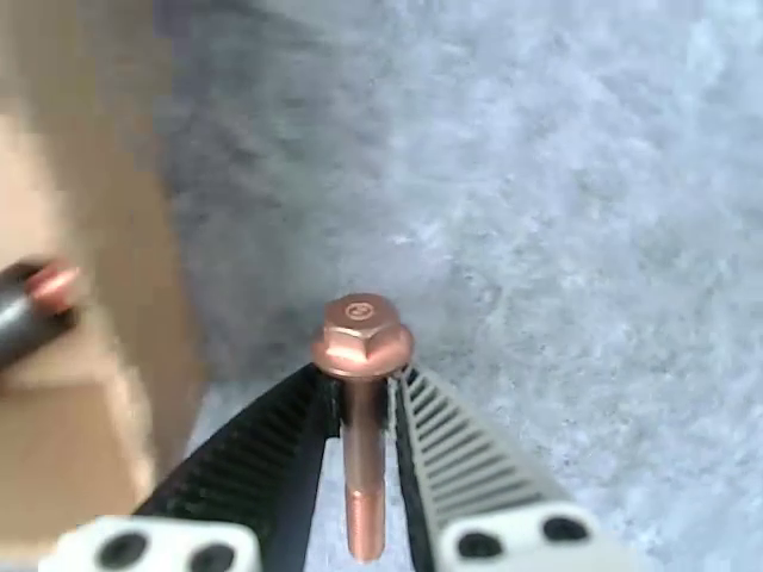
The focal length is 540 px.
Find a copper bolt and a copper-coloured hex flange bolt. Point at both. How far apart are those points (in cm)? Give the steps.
Copper bolt: pixel (51, 285), depth: about 11.4 cm
Copper-coloured hex flange bolt: pixel (364, 342), depth: about 11.2 cm
Difference across the image: about 6.7 cm
Depth difference = 11.4 - 11.2 = 0.2 cm
Total distance = sqrt(difference across the image^2 + depth difference^2) = sqrt(6.7^2 + 0.2^2) = 6.7 cm
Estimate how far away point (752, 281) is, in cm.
13.5
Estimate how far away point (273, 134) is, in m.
0.11
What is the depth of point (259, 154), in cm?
11.2
